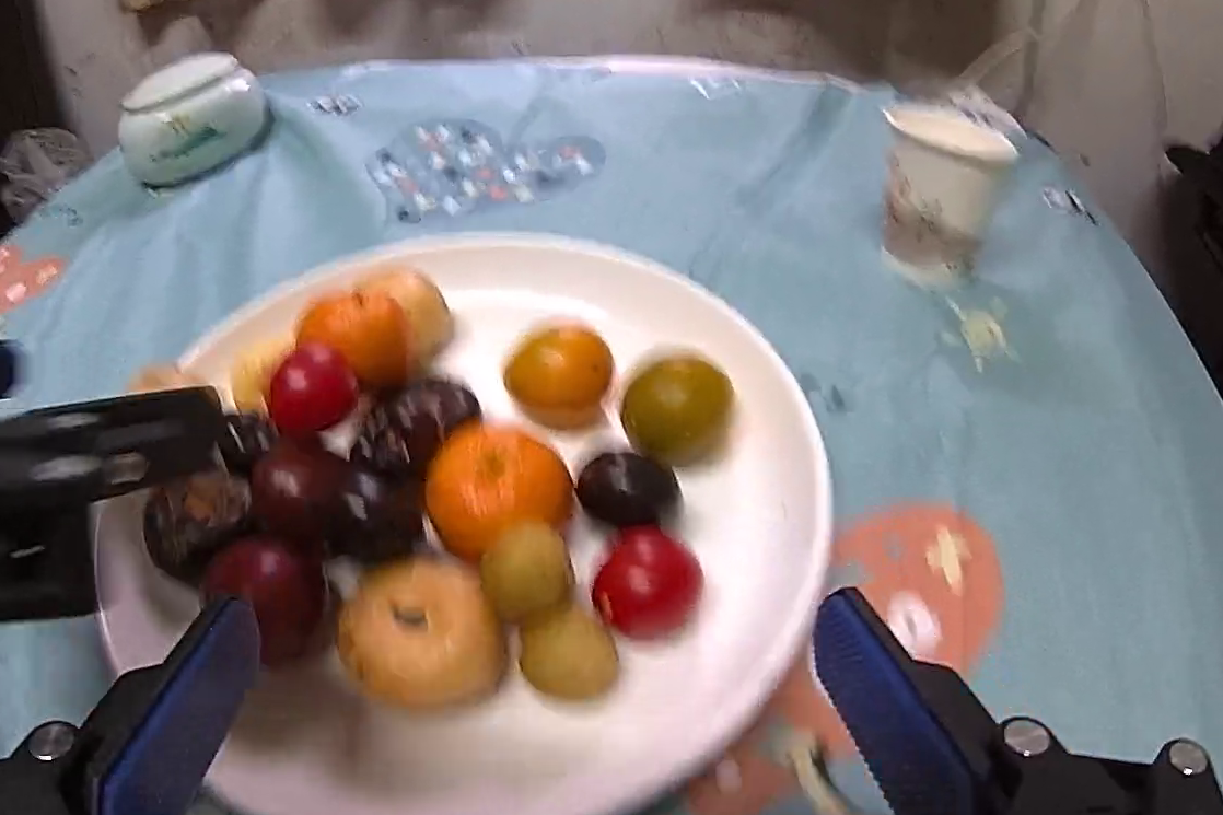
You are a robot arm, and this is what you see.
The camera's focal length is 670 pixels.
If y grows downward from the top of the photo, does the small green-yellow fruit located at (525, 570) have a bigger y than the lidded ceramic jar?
yes
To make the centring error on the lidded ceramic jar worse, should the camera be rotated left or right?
right
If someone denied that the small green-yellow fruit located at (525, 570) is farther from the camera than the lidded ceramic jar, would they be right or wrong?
right
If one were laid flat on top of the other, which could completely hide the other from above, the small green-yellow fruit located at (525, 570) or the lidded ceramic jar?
the lidded ceramic jar
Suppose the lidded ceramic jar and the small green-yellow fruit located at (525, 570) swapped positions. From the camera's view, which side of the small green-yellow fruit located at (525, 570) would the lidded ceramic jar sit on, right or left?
right
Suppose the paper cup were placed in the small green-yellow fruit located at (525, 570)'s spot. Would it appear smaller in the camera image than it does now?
no
